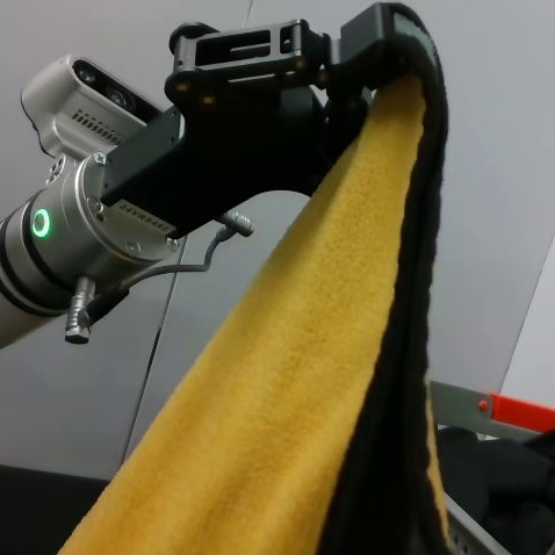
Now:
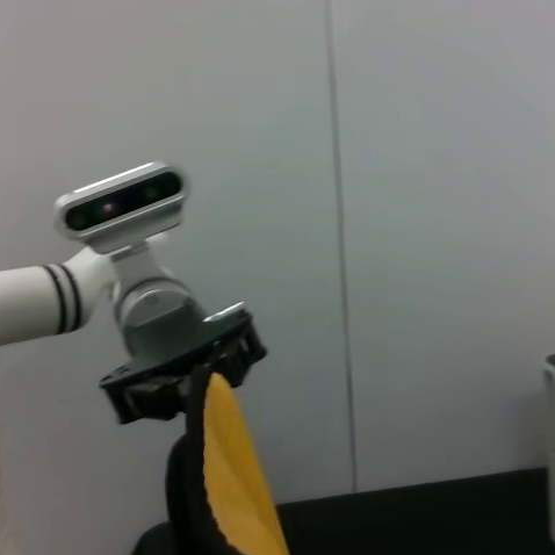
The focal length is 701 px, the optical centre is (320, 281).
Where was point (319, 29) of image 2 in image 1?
out of view
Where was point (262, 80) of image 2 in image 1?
out of view
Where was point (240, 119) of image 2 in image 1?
out of view
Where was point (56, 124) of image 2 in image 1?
out of view
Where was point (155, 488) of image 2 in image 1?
out of view
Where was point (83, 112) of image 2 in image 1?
out of view
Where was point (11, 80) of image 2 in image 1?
out of view
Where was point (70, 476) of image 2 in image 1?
out of view
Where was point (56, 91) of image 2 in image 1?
out of view
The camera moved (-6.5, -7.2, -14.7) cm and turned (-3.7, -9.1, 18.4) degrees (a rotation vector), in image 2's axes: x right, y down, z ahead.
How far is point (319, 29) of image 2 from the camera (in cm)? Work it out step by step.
Match in image 1: out of view, so can't triangulate
Depth ≈ 76.7 cm
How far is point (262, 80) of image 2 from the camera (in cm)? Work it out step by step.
Match in image 1: out of view, so can't triangulate
Depth ≈ 76.3 cm
